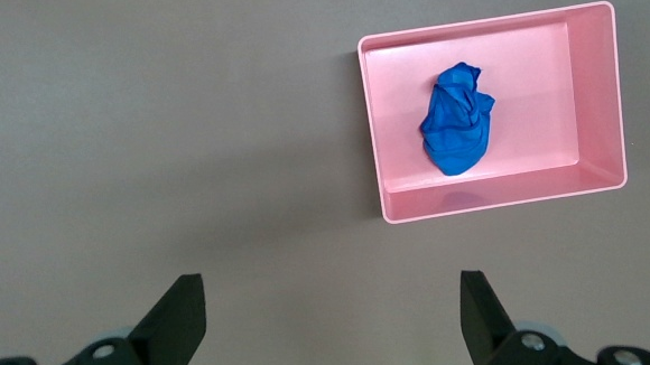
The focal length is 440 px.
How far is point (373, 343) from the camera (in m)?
0.688
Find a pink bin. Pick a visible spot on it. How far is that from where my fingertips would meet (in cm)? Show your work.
Where the fingertips would meet: at (332, 280), depth ≈ 16.4 cm
Pink bin: at (549, 62), depth ≈ 63.3 cm
Ahead = object depth − fingertip depth = 63.3 − 16.4 = 46.9 cm
Right of the fingertips ≈ 28.7 cm
Down from the fingertips ≈ -14.9 cm
Total distance = √(ahead² + right² + down²) = √(46.9² + 28.7² + (-14.9)²) = 57.0 cm
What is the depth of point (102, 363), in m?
0.099
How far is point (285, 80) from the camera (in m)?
0.630
